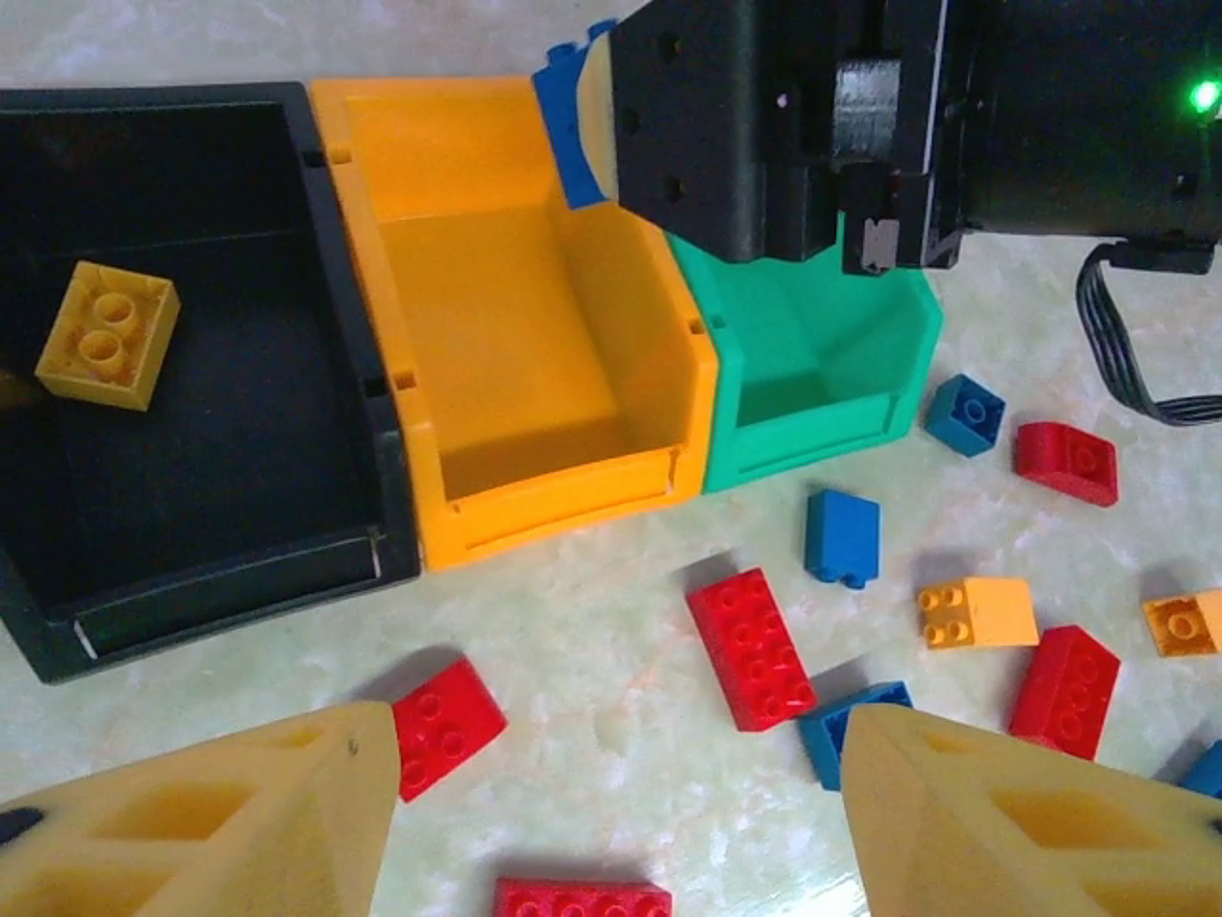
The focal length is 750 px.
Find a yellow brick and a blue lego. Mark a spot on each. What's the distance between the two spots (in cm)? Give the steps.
Yellow brick: pixel (111, 329), depth ≈ 27.6 cm
Blue lego: pixel (965, 411), depth ≈ 40.2 cm
Offset in the image plane ≈ 37.7 cm
Depth offset = 40.2 - 27.6 = 12.6 cm
Straight-line distance = sqrt(offset in the image plane^2 + depth offset^2) = sqrt(37.7^2 + 12.6^2) = 39.7 cm
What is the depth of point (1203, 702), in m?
0.42
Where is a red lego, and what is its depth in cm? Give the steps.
Pixel: (736, 612)
Edge pixels: (722, 581), (780, 720)
Size in the image = sqrt((780 - 722)^2 + (720 - 581)^2) = 151 px
True size ≈ 6.2 cm
Depth = focal length * true size / size in the image = 750 * 6.2 / 151 = 30.8 cm
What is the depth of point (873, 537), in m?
0.36
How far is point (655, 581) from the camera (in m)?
0.34
